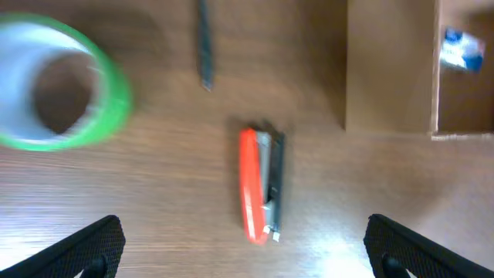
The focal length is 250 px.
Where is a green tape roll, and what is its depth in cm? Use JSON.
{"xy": [38, 38], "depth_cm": 18.0}
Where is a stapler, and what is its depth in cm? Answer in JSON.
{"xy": [261, 140], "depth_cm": 23.1}
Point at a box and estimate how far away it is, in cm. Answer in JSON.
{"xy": [414, 96], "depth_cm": 17.7}
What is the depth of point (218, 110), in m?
0.238
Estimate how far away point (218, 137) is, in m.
0.239
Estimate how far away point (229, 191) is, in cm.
24.4
